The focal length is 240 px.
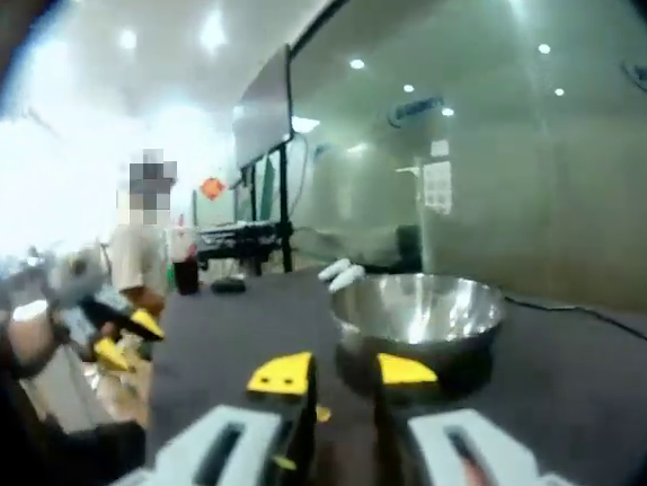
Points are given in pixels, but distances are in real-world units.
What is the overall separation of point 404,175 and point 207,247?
62.45 inches

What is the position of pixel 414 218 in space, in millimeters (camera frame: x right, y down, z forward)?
(298, -83, 738)

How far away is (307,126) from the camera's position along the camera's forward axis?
1.298 meters

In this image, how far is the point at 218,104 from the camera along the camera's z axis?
262.0 cm

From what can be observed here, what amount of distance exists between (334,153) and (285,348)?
3.176 feet

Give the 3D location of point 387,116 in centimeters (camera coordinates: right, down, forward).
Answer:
(22.5, -46.8, 76.2)

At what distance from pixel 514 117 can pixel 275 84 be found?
0.734 metres

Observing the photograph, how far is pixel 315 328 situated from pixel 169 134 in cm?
351.8

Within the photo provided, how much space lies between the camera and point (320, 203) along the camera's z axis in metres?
1.240

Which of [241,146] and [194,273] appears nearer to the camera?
[194,273]

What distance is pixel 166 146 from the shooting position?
259.7 centimetres

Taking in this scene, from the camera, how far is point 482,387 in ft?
0.583

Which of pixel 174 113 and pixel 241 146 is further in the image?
pixel 174 113

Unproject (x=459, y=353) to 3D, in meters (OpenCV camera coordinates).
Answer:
(0.110, 0.091, 0.155)

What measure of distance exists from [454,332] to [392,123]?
2.429 feet

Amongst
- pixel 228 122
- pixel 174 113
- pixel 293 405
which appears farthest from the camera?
pixel 228 122

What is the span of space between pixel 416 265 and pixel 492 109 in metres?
0.552

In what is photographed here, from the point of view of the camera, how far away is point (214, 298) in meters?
0.552

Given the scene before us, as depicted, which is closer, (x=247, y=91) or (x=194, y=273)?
(x=194, y=273)

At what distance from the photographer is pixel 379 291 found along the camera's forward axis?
326mm

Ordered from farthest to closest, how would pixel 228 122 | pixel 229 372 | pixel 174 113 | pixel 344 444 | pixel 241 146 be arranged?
pixel 228 122 → pixel 174 113 → pixel 241 146 → pixel 229 372 → pixel 344 444

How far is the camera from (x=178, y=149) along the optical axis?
2.703m

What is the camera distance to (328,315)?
1.444ft
